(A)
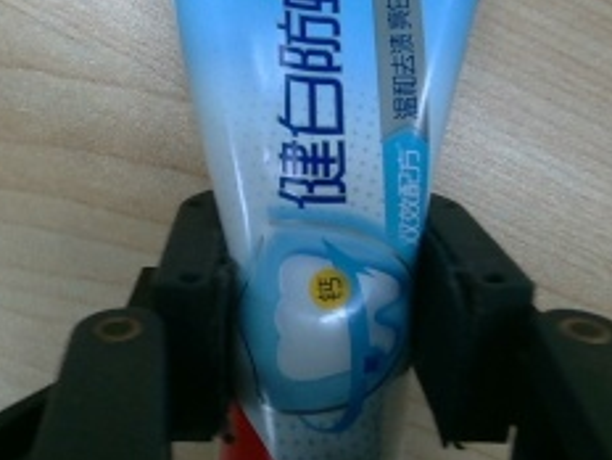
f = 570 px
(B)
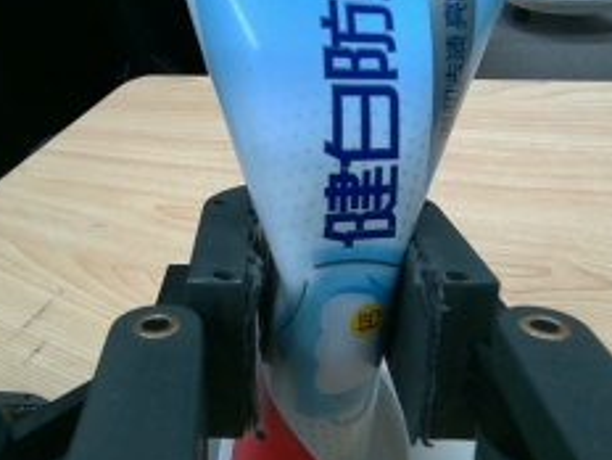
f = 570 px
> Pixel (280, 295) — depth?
Approximately 8.5 cm.
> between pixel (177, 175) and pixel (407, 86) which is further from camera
Pixel (177, 175).
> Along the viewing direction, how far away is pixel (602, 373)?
Approximately 6.5 cm.
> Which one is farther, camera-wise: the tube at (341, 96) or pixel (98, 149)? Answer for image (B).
Pixel (98, 149).
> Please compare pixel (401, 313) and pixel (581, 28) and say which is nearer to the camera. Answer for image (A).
Pixel (401, 313).
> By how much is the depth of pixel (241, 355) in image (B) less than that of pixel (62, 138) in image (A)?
2.8 cm.
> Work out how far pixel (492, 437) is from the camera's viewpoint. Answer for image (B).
Approximately 7.3 cm.
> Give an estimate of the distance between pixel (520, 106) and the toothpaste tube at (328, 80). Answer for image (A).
Approximately 5.4 cm.
